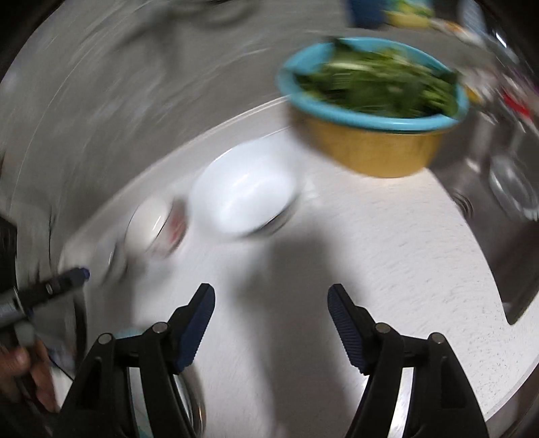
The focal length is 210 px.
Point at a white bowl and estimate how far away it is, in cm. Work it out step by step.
Position in the image: (251, 183)
Edges: (199, 224), (295, 149)
Apparent span = sqrt((295 - 199)^2 + (224 - 149)^2) = 122 px
Real span: about 21.5 cm
Depth = focal length * real span / apparent span = 210 * 21.5 / 122 = 37.0 cm
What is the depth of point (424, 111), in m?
0.174
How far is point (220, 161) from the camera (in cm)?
36.1
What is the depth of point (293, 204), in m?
0.296
